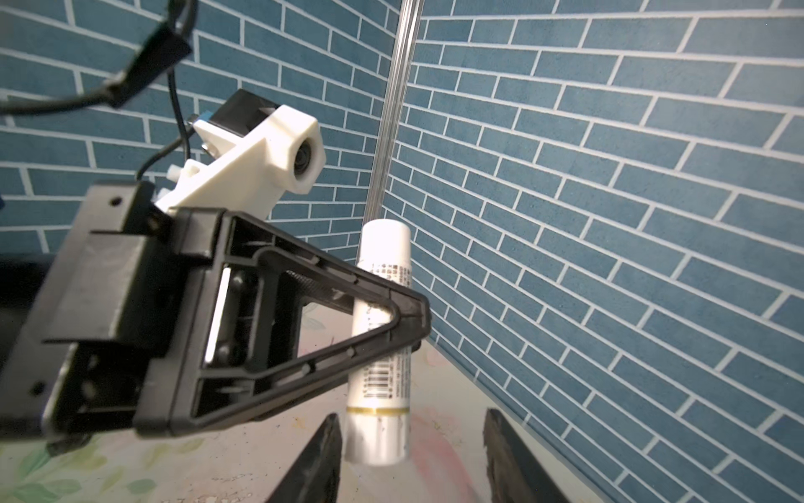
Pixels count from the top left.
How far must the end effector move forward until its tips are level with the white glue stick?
0.9 centimeters
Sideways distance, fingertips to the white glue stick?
1.0 centimeters left
